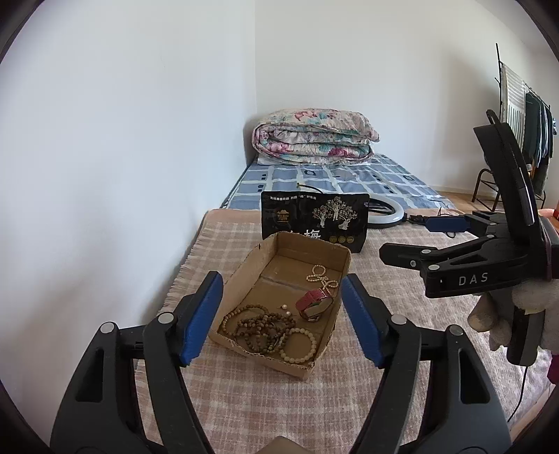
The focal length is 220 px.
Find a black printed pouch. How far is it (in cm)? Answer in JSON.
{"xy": [314, 217], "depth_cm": 46.3}
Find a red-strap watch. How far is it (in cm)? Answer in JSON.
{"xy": [312, 302], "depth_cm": 30.4}
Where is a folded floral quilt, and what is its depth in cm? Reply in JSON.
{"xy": [314, 136], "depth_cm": 115.3}
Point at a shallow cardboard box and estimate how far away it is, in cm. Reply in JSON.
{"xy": [241, 279], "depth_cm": 36.4}
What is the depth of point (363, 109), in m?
1.466
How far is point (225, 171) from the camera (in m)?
0.841
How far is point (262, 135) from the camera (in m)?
1.122
